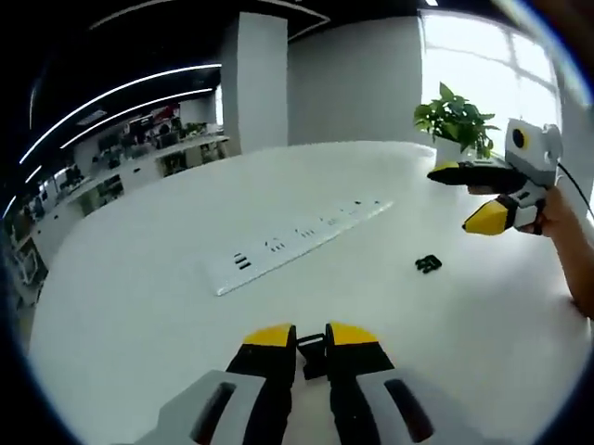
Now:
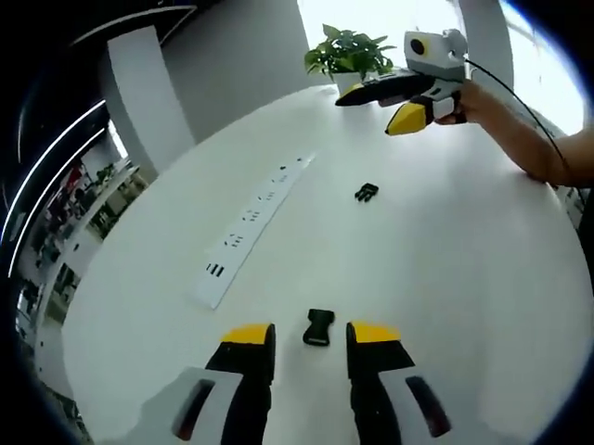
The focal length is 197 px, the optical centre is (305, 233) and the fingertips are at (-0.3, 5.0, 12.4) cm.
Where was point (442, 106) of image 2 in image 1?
[525, 213]
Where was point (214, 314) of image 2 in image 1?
[217, 300]
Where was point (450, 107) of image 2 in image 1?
[532, 216]
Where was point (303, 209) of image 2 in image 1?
[356, 251]
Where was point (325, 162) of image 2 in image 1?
[399, 218]
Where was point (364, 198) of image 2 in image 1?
[423, 268]
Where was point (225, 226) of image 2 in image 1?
[273, 229]
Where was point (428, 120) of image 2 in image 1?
[507, 224]
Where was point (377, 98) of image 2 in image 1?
[467, 183]
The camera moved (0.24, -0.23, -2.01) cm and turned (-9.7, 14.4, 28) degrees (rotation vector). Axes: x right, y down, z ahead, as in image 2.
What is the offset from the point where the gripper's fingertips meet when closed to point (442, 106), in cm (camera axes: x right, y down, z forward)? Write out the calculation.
Same point in image 1: (525, 213)
Lens distortion: too large to triangulate
Depth by eye ≈ 13.4 cm
Right of the camera ≈ 14.1 cm
Down from the camera ≈ -13.2 cm
From the fingertips = (right, down, depth) - fingertips = (14.1, -13.2, 13.4) - (-0.3, 5.0, 12.4) = (14.4, -18.2, 1.0) cm
Between the fingers? no
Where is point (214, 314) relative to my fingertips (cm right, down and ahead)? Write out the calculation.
Same point in image 1: (217, 300)
Lens distortion: too large to triangulate
Depth by eye ≈ 16.1 cm
Right of the camera ≈ -8.6 cm
Down from the camera ≈ 7.7 cm
From the fingertips = (right, down, depth) - fingertips = (-8.6, 7.7, 16.1) - (-0.3, 5.0, 12.4) = (-8.3, 2.7, 3.7) cm
Between the fingers? no
